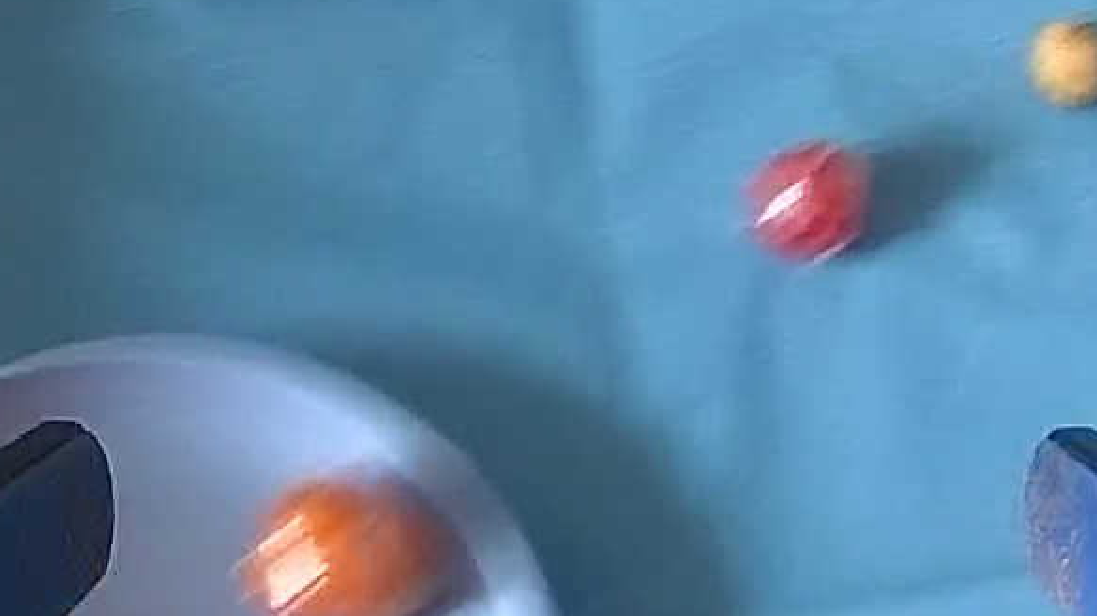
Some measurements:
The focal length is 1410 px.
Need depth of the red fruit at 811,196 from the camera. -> 37 centimeters.
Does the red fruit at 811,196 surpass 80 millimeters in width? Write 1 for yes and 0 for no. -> 0
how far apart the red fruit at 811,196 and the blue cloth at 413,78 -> 13 centimeters.
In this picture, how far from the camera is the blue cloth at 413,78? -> 43 centimeters.
